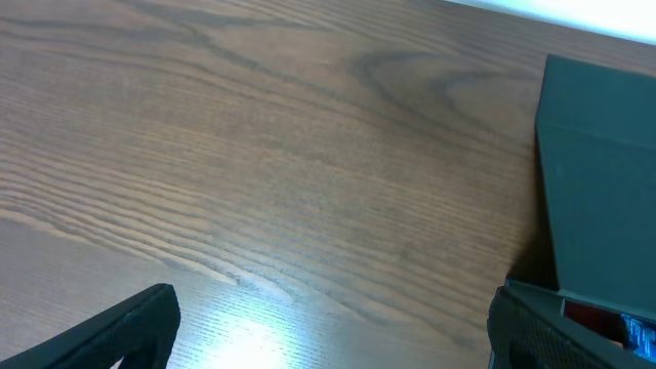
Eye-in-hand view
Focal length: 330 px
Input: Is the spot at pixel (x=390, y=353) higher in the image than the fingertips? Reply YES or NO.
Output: NO.
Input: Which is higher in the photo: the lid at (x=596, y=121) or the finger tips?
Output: The lid at (x=596, y=121).
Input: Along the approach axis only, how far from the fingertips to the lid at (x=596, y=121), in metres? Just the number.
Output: 0.268
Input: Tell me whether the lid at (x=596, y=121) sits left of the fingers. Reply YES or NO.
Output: NO.
